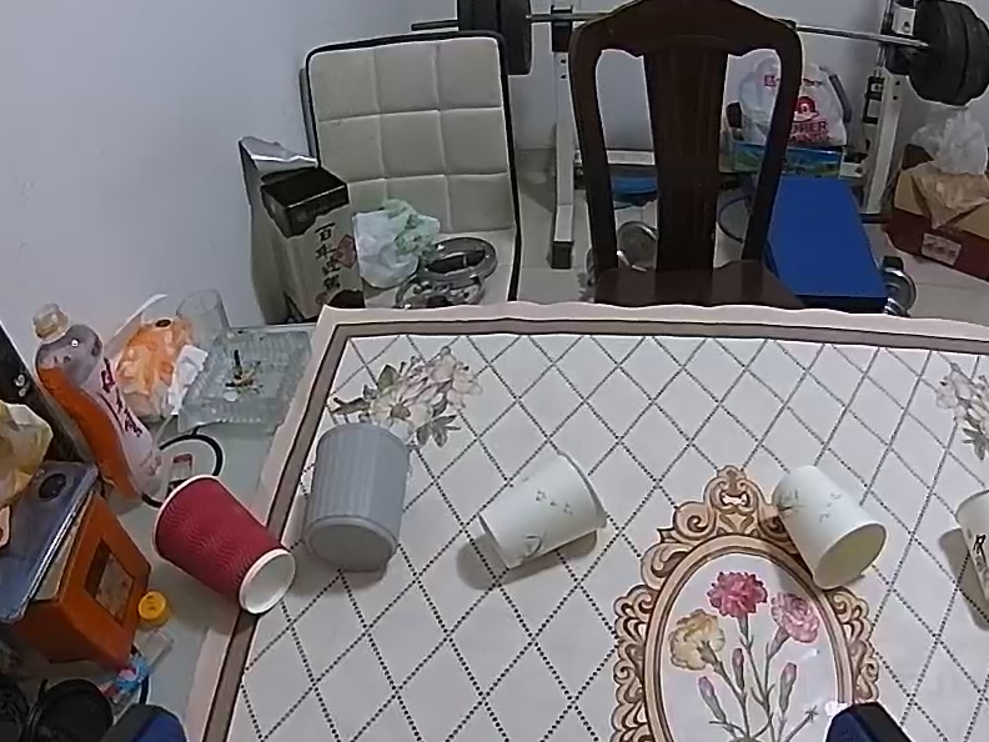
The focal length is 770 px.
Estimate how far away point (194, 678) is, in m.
0.599
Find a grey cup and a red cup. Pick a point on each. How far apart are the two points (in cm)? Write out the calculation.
Grey cup: at (356, 506), depth ≈ 61.2 cm
Red cup: at (202, 529), depth ≈ 60.9 cm
Gap in the image plane ≈ 13.5 cm
Depth gap = 61.2 - 60.9 = 0.3 cm
Straight-line distance = √(gap in the image plane² + depth gap²) = √(13.5² + 0.3²) = 13.5 cm
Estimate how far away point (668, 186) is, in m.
1.330
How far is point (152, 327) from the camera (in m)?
0.824
